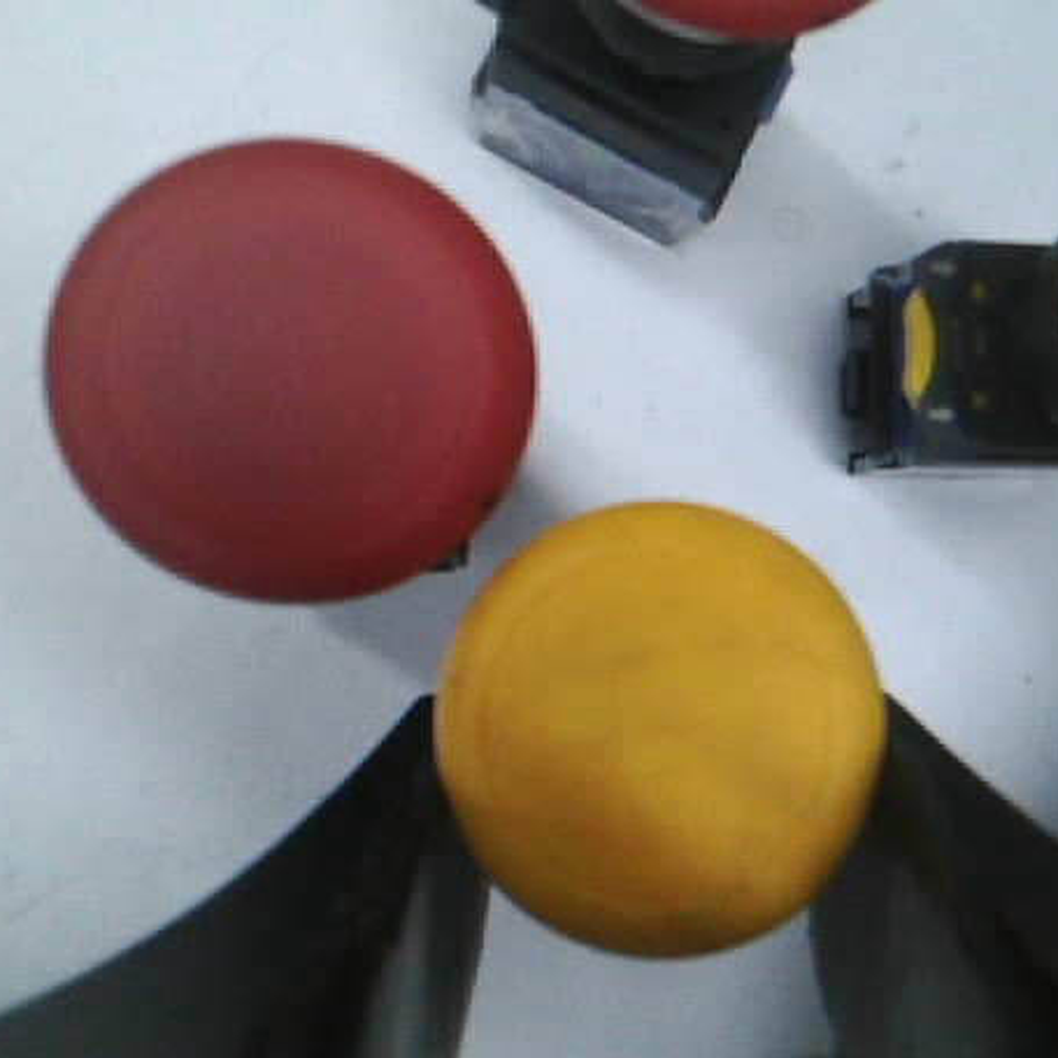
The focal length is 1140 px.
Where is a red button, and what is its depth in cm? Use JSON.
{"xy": [294, 342], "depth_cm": 9.1}
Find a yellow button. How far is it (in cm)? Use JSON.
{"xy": [659, 710], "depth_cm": 9.6}
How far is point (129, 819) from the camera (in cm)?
15.8
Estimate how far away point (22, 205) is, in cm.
15.9
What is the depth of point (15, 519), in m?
0.157
